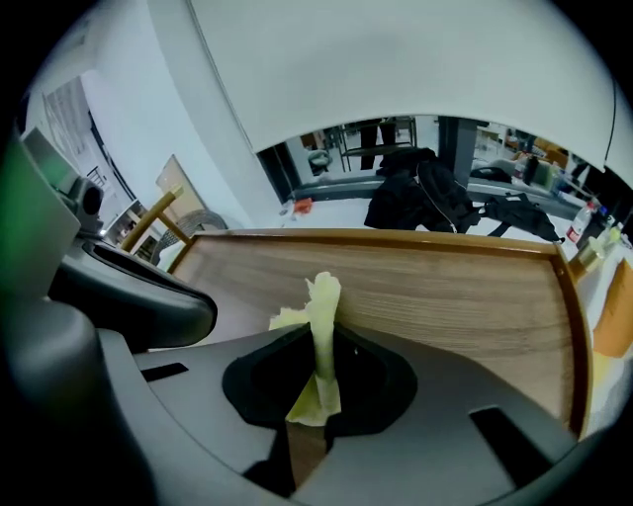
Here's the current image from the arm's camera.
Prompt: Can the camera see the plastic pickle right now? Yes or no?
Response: No

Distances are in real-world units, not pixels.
Prompt: Please give distance of the spot at pixel 354,330 from the spot at pixel 188,258.
Response: 38.9 centimeters

Prompt: At which pixel can you see a yellow cloth, and how far away, in cm? It may not be in the frame, in which case answer "absent".
Response: 321,331, 7.7 centimeters

Prompt: Tell me the distance from the viewpoint to the spot at pixel 365,282.
Response: 12.5 centimeters

